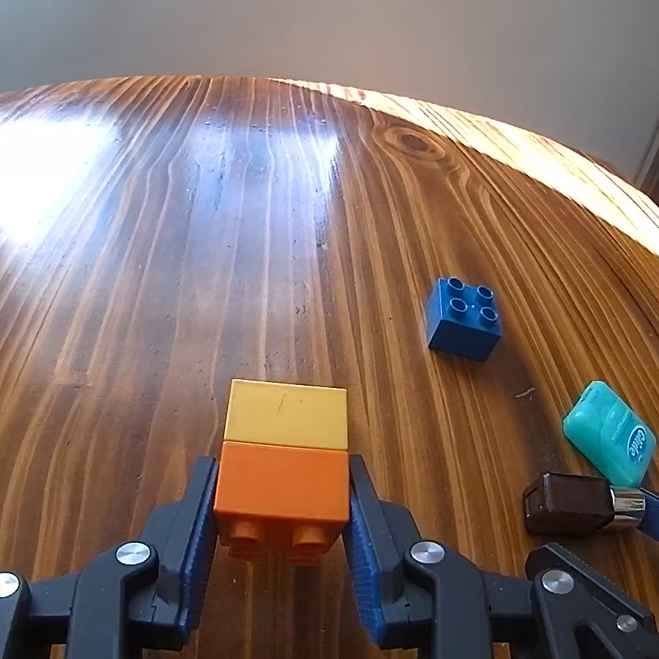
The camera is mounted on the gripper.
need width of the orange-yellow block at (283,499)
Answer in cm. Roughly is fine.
about 3 centimetres
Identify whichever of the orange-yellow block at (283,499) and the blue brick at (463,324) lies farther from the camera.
the blue brick
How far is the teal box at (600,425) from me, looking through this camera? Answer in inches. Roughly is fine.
about 6 inches
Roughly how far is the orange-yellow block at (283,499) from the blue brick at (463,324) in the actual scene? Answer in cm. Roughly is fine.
about 13 centimetres
